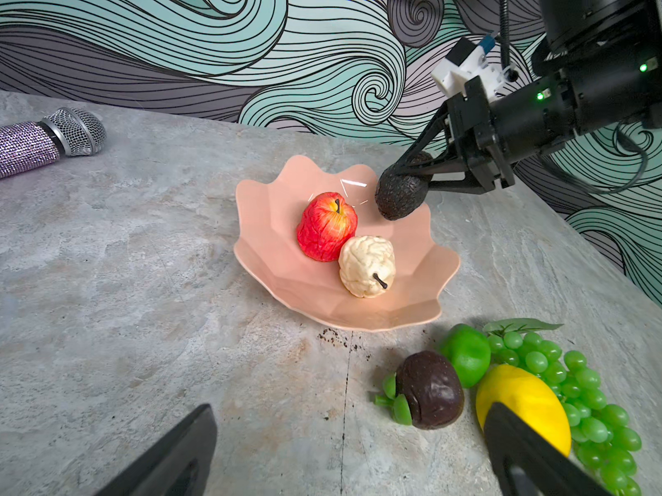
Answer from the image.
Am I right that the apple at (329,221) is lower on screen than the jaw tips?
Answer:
no
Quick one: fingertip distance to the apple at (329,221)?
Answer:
22.2 cm
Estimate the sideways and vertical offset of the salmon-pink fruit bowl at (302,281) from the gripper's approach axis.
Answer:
left 4.9 cm, down 7.3 cm
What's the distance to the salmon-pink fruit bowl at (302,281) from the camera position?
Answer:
30.5 cm
